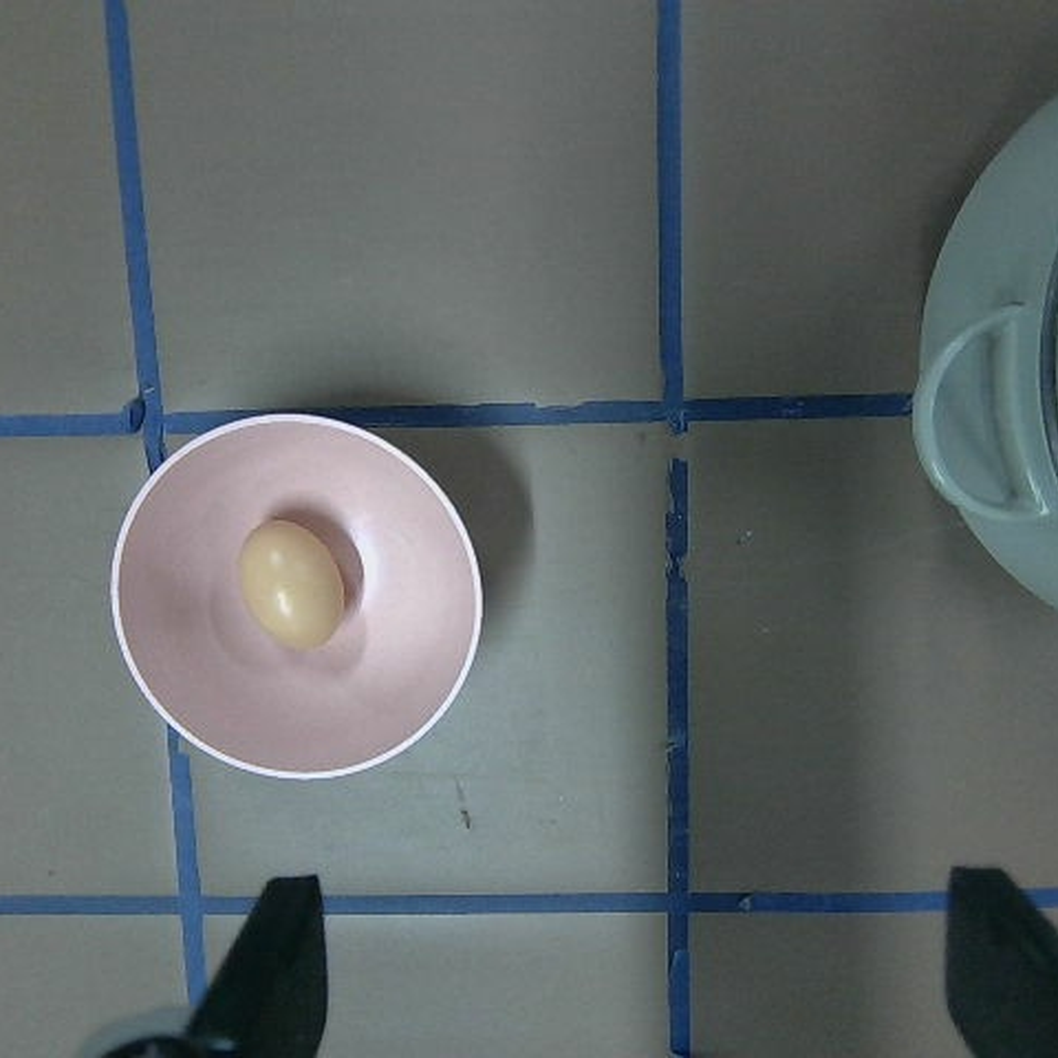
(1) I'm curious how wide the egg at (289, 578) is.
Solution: 56 millimetres
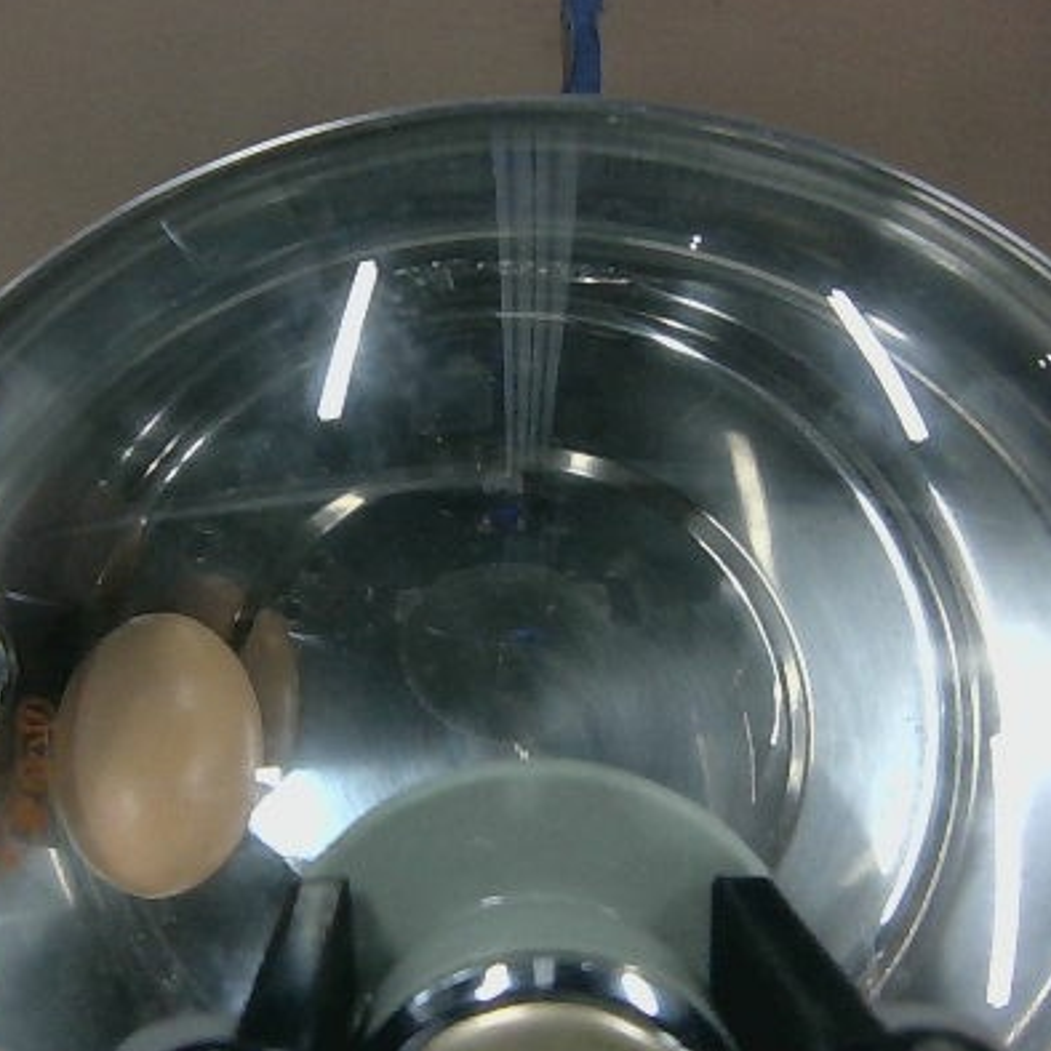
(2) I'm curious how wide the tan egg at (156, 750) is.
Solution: 42 millimetres
